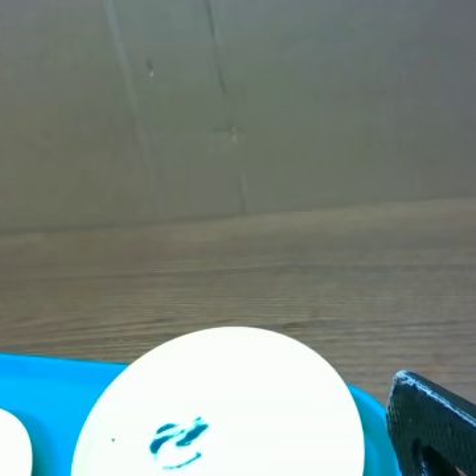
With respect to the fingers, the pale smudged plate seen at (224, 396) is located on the right.
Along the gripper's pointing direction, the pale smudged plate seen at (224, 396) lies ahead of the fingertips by 17.0 cm.
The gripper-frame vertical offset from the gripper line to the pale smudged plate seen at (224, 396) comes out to 17.1 cm down.
